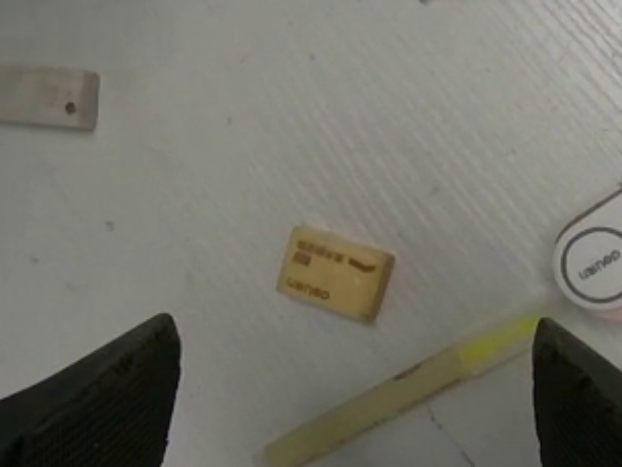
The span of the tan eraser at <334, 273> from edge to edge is 0.9 inches.
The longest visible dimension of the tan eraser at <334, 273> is 1.3 inches.
